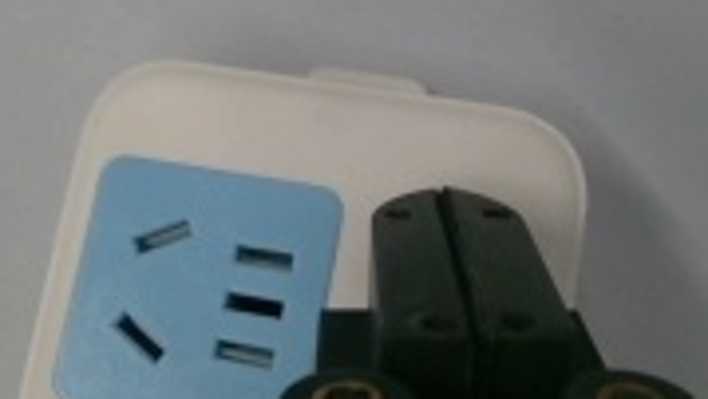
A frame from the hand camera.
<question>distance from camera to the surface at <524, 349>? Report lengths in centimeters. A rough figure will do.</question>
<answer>Its depth is about 7 centimeters.</answer>
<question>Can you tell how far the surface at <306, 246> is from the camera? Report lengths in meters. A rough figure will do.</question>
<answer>Maybe 0.11 meters.</answer>
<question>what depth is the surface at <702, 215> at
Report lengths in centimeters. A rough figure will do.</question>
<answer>About 14 centimeters.</answer>
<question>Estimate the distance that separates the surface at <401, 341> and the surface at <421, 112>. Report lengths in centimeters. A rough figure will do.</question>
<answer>5 centimeters</answer>
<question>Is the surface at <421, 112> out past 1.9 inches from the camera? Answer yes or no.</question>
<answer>Yes</answer>
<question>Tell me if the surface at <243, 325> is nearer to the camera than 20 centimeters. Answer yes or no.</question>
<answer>Yes</answer>
